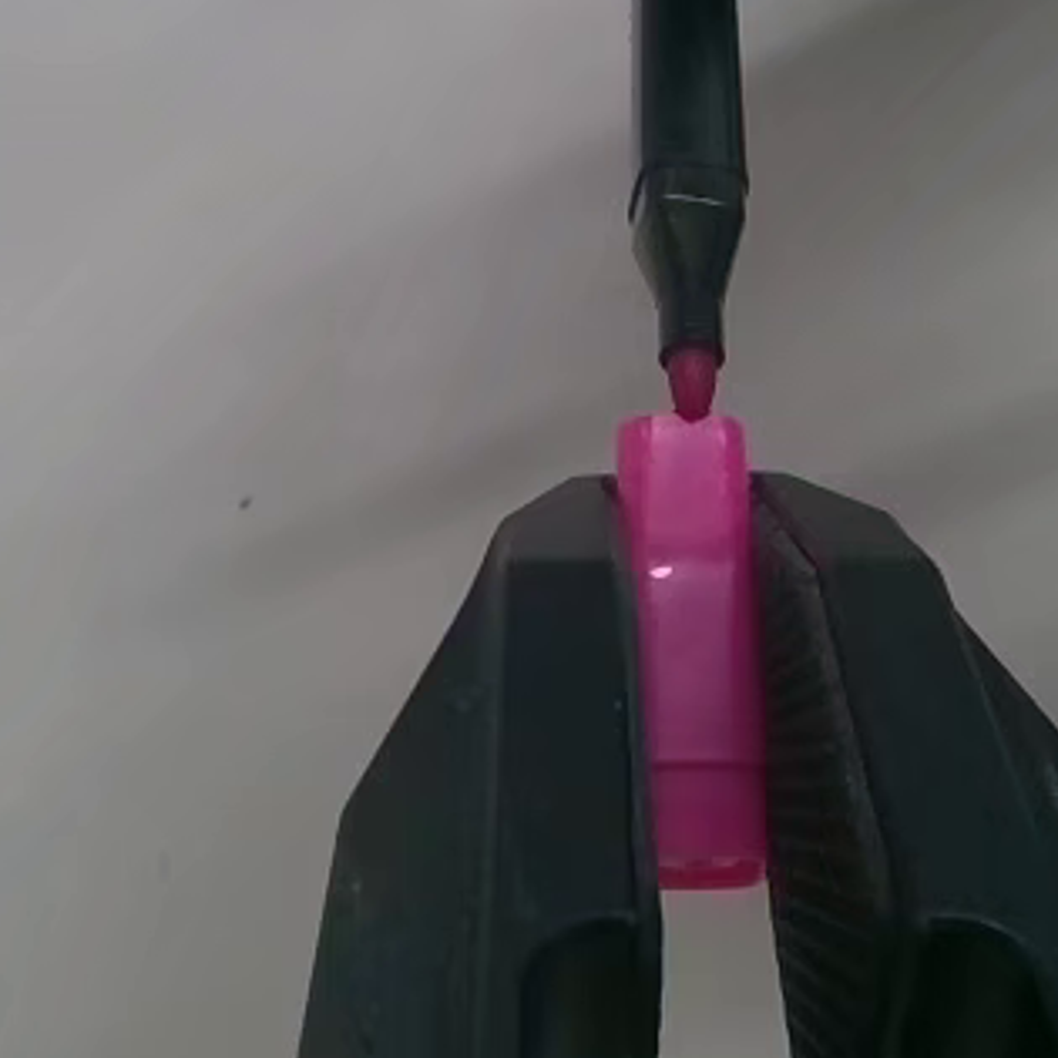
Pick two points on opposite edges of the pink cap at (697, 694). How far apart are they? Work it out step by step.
Real span ≈ 3.2 cm
Edge pixels: (680, 416), (709, 889)
Span in the image = √((709 - 680)² + (889 - 416)²) = 474 px
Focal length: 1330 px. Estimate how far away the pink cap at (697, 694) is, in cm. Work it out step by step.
Distance from the camera = focal length · real span / span in the image = 1330 · 3.2 / 474 = 9.0 cm
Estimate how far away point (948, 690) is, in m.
0.07
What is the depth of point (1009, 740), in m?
0.07
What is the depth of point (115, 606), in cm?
23.8
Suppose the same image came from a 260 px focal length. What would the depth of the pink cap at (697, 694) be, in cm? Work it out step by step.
Distance from the camera = focal length · real span / span in the image = 260 · 3.2 / 474 = 1.8 cm
